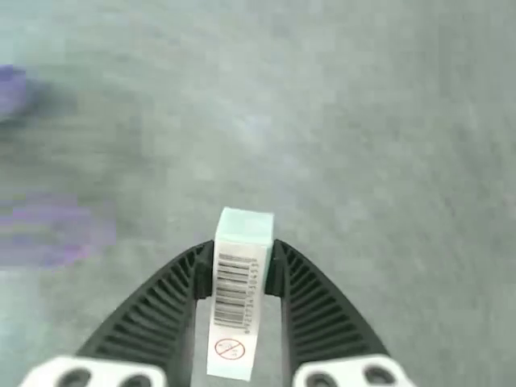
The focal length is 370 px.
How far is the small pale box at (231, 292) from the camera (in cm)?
12.8
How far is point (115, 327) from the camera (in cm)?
8.8
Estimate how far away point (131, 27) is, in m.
0.257
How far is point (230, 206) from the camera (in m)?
0.250
